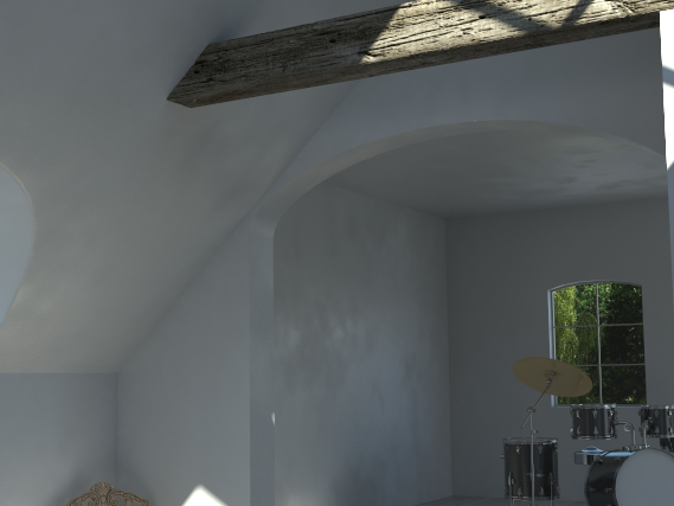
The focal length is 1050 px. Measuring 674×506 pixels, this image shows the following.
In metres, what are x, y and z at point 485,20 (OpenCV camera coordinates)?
(0.60, -0.94, 4.28)

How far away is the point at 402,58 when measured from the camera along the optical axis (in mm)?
4478

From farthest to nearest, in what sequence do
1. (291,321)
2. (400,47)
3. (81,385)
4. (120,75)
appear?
(291,321) > (81,385) > (120,75) > (400,47)

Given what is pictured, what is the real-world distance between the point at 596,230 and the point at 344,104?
516 centimetres

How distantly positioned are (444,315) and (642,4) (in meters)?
7.38

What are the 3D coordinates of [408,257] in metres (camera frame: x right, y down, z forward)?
(0.71, 0.05, 10.48)

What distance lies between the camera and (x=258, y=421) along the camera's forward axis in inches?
246

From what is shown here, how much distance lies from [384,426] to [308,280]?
6.03 ft

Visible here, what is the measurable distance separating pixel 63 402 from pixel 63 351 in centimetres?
35

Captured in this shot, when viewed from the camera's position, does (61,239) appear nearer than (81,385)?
Yes

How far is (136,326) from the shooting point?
645cm

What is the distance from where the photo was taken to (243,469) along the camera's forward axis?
243 inches

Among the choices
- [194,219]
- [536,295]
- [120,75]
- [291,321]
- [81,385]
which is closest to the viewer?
[120,75]

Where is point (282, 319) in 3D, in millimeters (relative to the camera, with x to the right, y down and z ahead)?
(-436, 532, 8417)

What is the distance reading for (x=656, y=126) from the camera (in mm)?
5139

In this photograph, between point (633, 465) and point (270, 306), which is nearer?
point (270, 306)

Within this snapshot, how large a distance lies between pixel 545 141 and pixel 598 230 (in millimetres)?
3090

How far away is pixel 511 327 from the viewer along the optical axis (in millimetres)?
10846

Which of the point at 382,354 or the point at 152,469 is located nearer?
the point at 152,469

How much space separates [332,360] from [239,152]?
3.61 meters

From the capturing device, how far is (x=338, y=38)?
4.63m

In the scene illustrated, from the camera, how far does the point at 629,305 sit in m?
10.4

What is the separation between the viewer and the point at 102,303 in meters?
6.03
